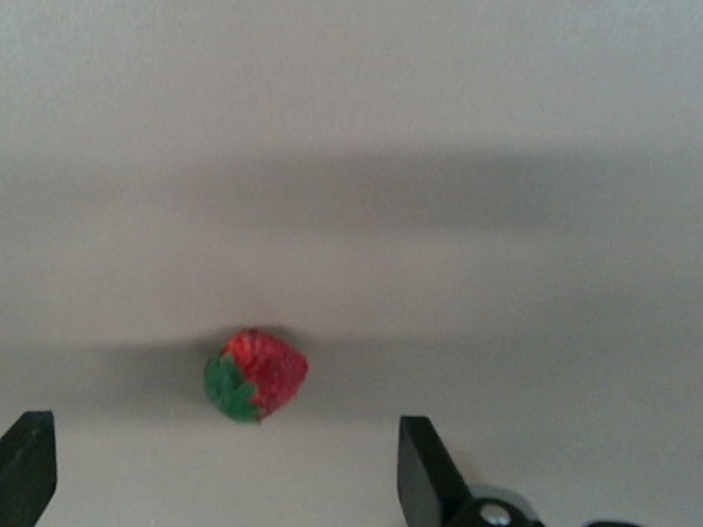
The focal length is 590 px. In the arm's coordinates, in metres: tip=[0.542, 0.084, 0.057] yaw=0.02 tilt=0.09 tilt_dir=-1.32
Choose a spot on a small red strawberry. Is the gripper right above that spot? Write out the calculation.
Small red strawberry: pixel (259, 372)
Going straight down, the gripper lands at: (236, 362)
Gap right in the picture ≈ 0.008 m
Gap up in the picture ≈ -0.003 m
Picture right, in the arm's axes = (cos(yaw), sin(yaw)) = (cos(0.02), sin(0.02)) = (1.000, 0.020)
Picture up, in the arm's axes = (-sin(yaw), cos(yaw)) = (-0.020, 1.000)
Move = gap right × picture right + gap up × picture up = 0.008 × (1.000, 0.020) + (-0.003) × (-0.020, 1.000) = (0.008, -0.003) m
New position = tip + move = (0.542, 0.084) + (0.008, -0.003) = (0.550, 0.081) m
Length of the move = √(0.008² + (-0.003)²) = 0.009 m
Lined up (within 0.02 m)? 0.009 < 0.02, so yes
